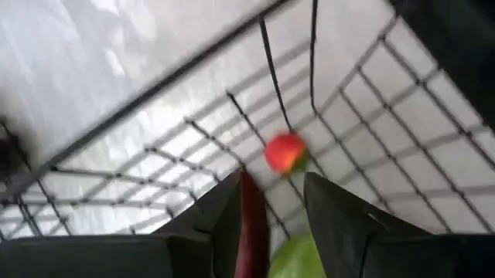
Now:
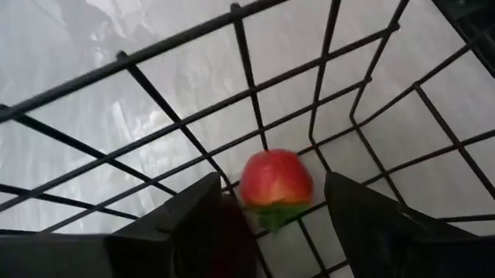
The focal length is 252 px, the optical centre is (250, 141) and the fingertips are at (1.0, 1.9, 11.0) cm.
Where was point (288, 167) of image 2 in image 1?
[291, 144]
